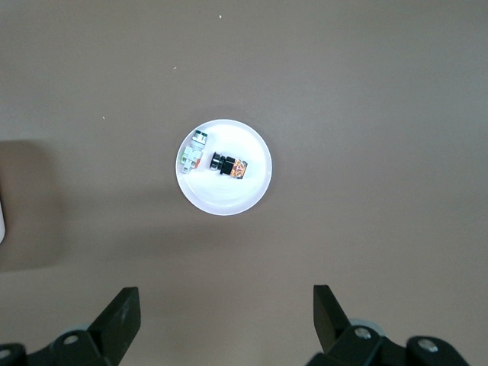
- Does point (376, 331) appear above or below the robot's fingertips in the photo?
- below
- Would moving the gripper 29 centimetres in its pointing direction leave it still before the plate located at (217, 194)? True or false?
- true
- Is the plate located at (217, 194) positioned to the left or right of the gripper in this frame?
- left
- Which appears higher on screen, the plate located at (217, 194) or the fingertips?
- the plate located at (217, 194)
